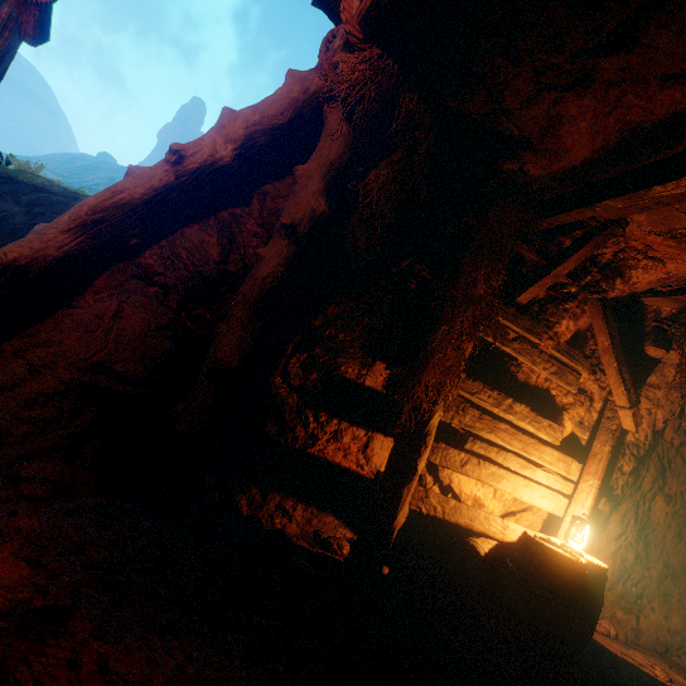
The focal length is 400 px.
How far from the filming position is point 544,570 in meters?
3.72

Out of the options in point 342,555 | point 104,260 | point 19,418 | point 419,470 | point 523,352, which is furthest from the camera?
point 523,352

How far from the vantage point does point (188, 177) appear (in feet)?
10.9

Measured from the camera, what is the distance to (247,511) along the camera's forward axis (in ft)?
13.2

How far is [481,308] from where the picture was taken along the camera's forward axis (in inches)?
151

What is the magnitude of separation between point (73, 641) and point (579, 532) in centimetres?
513

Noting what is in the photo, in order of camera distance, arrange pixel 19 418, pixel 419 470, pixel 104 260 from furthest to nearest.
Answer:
pixel 419 470 → pixel 104 260 → pixel 19 418

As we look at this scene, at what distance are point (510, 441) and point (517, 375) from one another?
2.67ft

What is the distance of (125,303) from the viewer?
11.1 ft

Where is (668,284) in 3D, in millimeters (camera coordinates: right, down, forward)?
(3902, -701, 4679)

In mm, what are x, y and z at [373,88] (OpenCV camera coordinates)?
(242, -1952, 3068)

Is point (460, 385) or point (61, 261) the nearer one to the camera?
point (61, 261)

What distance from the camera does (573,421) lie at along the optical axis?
5.14 metres

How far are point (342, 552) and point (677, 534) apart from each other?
600cm

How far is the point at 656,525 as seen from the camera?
635 centimetres

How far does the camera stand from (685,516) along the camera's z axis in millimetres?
6426

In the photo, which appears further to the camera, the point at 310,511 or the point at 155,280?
the point at 310,511

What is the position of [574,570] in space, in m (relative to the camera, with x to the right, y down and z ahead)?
(2.14, 2.10, 3.67)

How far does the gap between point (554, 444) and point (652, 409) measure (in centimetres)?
183

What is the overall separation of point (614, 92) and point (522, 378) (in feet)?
10.1

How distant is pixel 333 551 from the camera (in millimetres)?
4170

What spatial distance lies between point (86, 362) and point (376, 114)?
301 centimetres

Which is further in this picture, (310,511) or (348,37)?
(310,511)
